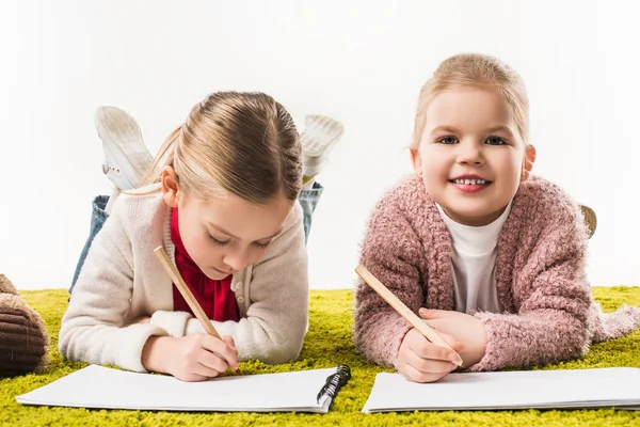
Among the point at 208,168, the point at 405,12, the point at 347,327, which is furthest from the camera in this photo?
the point at 405,12

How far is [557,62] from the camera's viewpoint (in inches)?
107

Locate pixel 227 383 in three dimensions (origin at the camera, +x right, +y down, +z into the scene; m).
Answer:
(-0.12, 0.22, 1.09)

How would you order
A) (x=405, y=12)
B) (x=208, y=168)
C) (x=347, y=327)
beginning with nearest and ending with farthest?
(x=208, y=168) < (x=347, y=327) < (x=405, y=12)

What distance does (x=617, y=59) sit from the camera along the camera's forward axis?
2779 millimetres

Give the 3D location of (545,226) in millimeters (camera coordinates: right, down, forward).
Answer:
(351, 21, 1305)

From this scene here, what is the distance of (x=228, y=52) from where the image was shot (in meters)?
2.70

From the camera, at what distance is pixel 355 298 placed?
4.42 ft

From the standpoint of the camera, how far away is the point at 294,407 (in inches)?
37.7

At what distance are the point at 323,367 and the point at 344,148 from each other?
1602 millimetres

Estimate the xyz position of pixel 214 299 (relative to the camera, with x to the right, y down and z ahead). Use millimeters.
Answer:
(-166, 135, 1323)

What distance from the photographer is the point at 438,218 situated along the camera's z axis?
1328 mm

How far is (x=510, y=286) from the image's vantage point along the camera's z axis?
133cm

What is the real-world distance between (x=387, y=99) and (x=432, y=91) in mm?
1450

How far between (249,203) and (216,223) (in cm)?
5

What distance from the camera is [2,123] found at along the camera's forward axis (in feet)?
9.22

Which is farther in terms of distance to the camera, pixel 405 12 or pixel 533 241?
pixel 405 12

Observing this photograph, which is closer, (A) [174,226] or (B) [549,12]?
(A) [174,226]

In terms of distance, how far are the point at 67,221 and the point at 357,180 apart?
97cm

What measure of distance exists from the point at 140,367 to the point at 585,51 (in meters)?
2.07

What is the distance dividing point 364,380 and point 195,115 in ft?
1.44

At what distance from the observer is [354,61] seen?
2.71 metres
